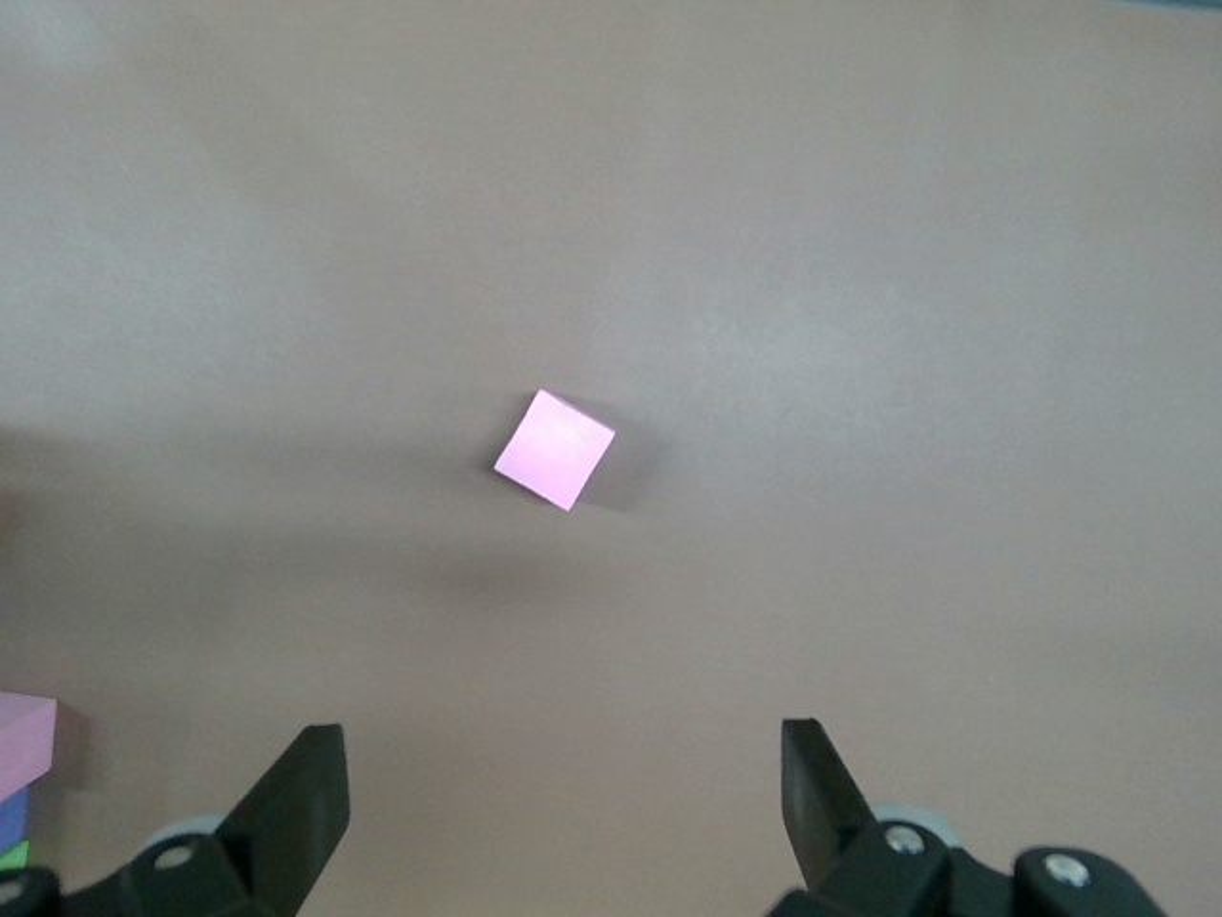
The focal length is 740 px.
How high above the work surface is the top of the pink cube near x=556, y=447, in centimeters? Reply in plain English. It reaches 5.9 centimeters.
